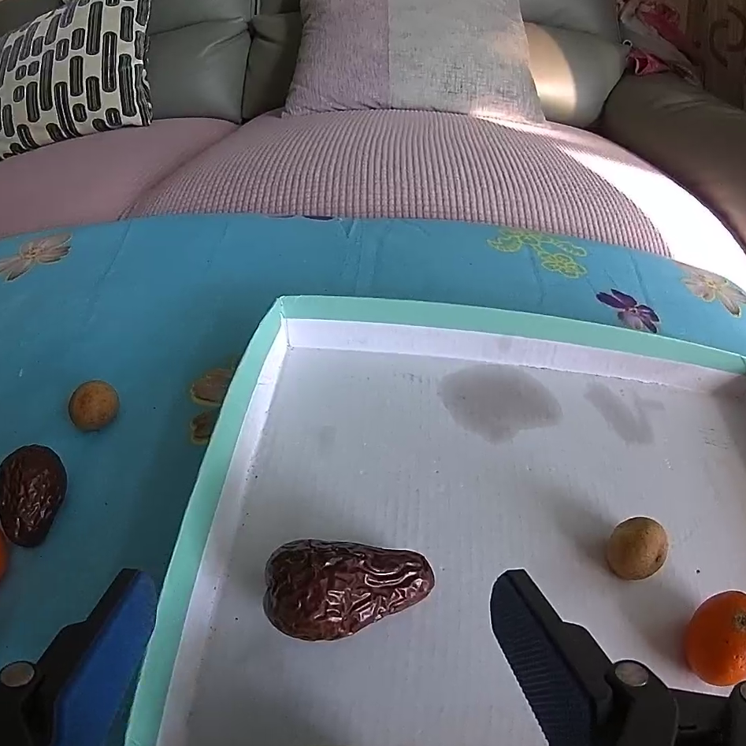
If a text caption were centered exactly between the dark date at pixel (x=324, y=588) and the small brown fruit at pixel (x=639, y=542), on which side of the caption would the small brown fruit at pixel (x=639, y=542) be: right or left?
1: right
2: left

1

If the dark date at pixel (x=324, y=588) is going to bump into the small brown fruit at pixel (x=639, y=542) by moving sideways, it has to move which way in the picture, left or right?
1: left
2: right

2

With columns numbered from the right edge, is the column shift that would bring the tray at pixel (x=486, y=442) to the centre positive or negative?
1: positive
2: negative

1

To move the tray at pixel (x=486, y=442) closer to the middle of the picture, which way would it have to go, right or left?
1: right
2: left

2

